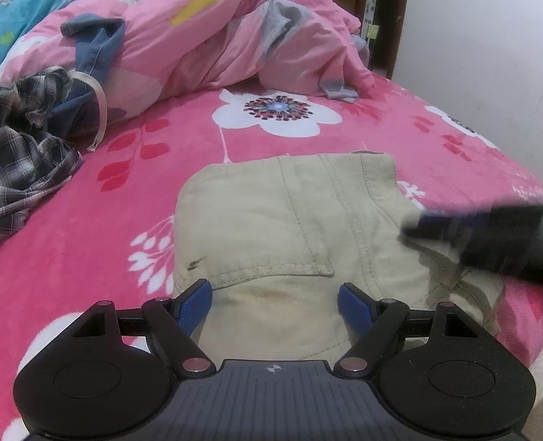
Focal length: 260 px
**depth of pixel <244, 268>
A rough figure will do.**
The depth of pixel <244, 268> is 0.16 m.

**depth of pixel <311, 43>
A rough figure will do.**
The depth of pixel <311, 43> is 0.47 m.

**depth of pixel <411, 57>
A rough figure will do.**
The depth of pixel <411, 57> is 1.51 m.

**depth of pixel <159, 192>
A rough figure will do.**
The depth of pixel <159, 192> is 0.28 m.

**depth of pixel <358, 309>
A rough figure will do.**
The depth of pixel <358, 309> is 0.11 m.

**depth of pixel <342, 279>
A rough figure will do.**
The depth of pixel <342, 279> is 0.16 m.

